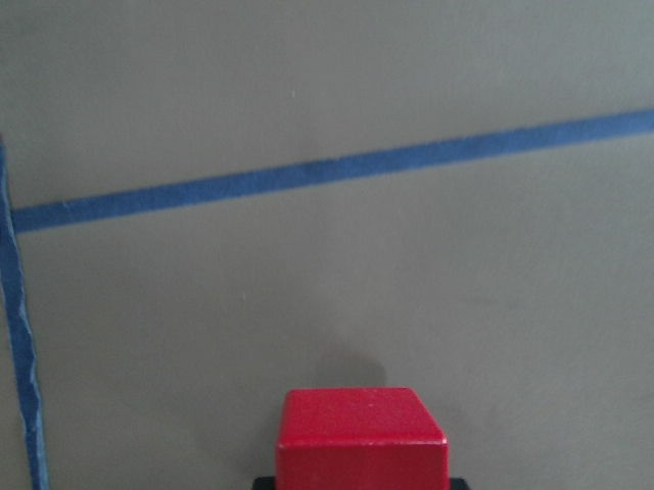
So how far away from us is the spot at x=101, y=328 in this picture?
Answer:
The spot at x=101, y=328 sits about 19.7 centimetres away.
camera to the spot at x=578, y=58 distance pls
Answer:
I'd say 20.5 centimetres.
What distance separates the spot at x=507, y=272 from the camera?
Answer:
20.3 centimetres.
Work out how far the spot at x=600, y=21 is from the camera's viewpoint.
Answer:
Somewhere near 20.6 centimetres.
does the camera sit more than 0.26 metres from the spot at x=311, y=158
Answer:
no
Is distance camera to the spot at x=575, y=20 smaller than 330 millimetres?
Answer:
yes
